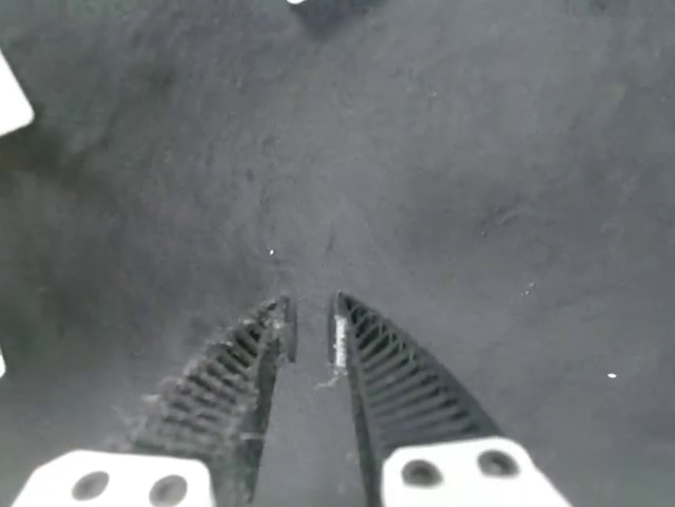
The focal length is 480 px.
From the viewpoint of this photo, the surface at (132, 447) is 8 cm away.
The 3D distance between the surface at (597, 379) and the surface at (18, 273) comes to 22 cm.
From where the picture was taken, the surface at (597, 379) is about 19 cm away.
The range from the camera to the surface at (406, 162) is 16 cm.
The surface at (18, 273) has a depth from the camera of 17 cm.
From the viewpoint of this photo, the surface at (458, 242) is 17 cm away.
